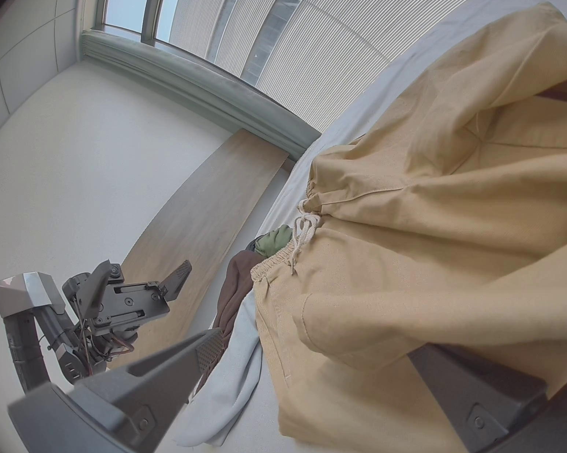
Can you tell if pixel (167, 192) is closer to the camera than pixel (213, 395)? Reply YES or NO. NO
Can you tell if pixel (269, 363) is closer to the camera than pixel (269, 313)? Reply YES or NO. YES
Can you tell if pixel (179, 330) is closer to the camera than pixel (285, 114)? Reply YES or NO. YES
